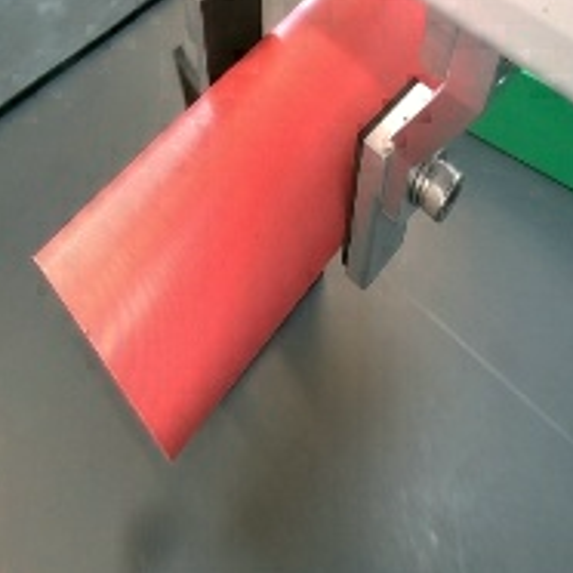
Q1. Depth estimate for the spot at pixel (260, 115), please.
A1. Somewhere near 12.9 centimetres.

Q2. camera to the spot at pixel (69, 118) longer than camera to the spot at pixel (479, 244)?
A2. Yes

Q3. distance from camera to the spot at pixel (506, 349)?
A3. Maybe 27.0 centimetres.

Q4. What's the length of the vector from the spot at pixel (260, 115) to the spot at pixel (260, 429)?
A4. My estimate is 16.4 centimetres.

Q5. How far apart are the spot at pixel (479, 244) and the spot at pixel (546, 392) in real space, point to point?
A5. Somewhere around 7.8 centimetres.

